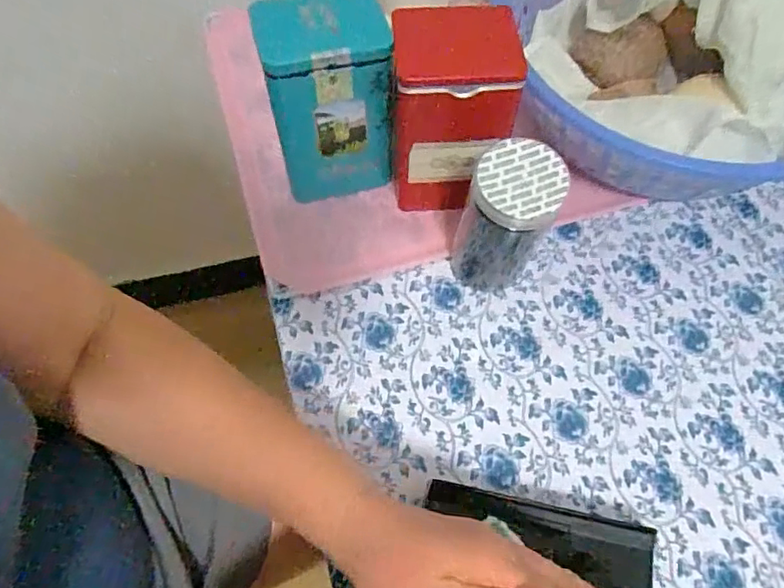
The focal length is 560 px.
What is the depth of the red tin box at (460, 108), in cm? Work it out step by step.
Edges: (456, 5), (456, 210)
Actual span ≈ 15.2 cm
Span in pixels = 210 - 5 = 205 px
Distance from the camera = focal length × actual span / span in pixels = 560 × 15.2 / 205 = 41.5 cm
